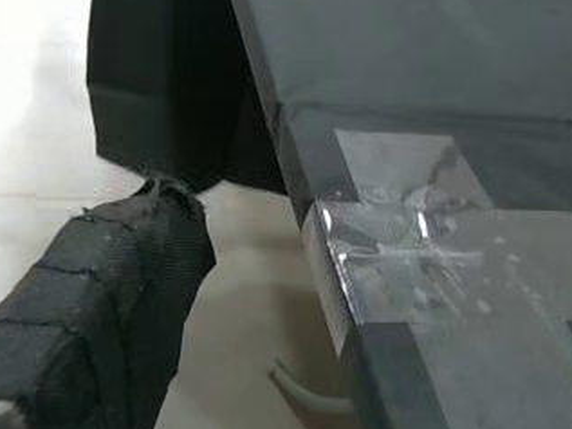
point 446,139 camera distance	313 millimeters.
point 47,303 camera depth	75 millimeters.
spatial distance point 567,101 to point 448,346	208 millimeters.
